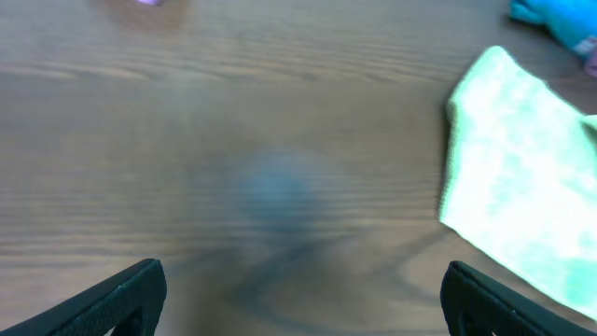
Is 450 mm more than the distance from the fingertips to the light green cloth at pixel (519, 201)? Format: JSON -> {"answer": true}
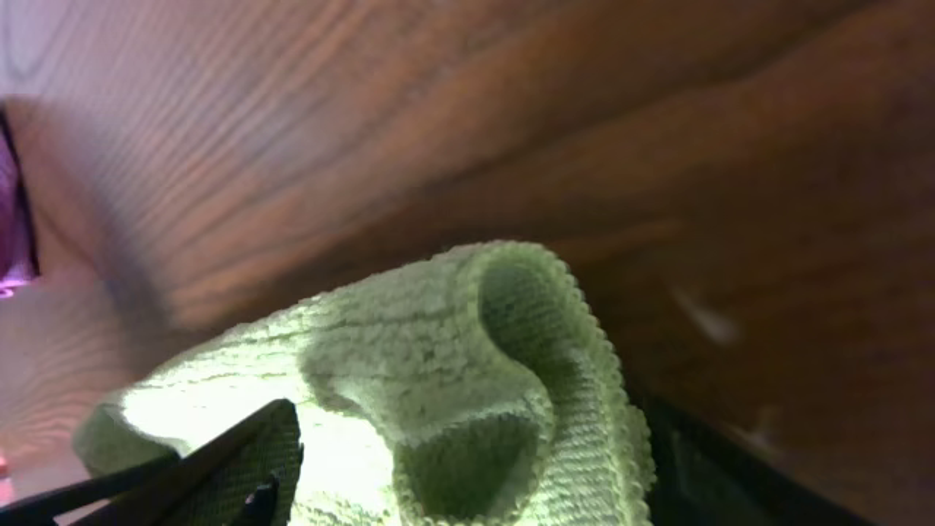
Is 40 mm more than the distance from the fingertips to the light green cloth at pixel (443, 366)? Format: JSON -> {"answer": true}
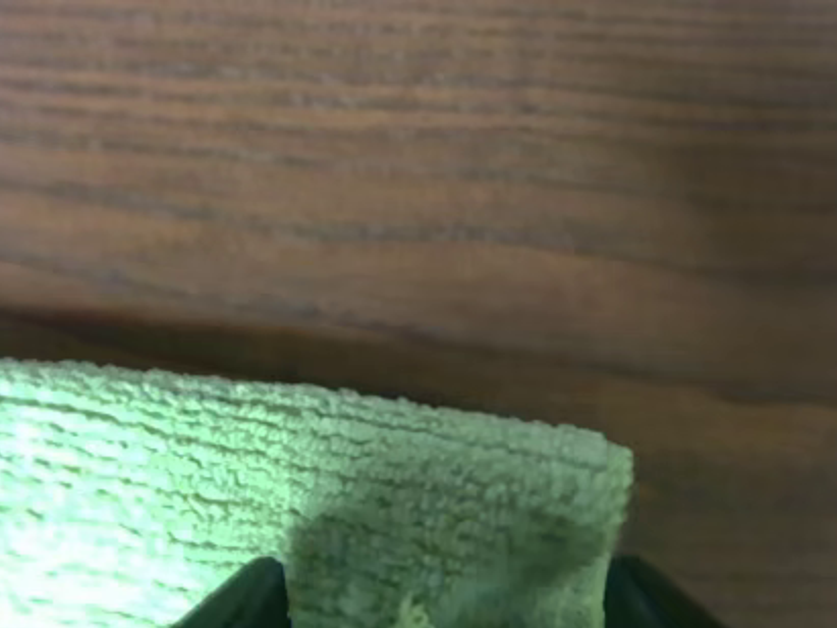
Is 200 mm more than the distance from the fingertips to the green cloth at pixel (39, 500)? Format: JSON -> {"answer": true}
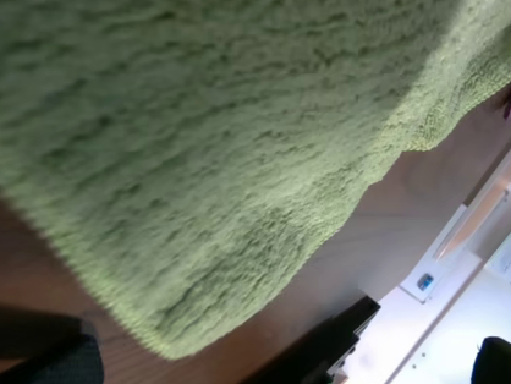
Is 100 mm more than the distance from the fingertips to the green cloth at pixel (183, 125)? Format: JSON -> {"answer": true}
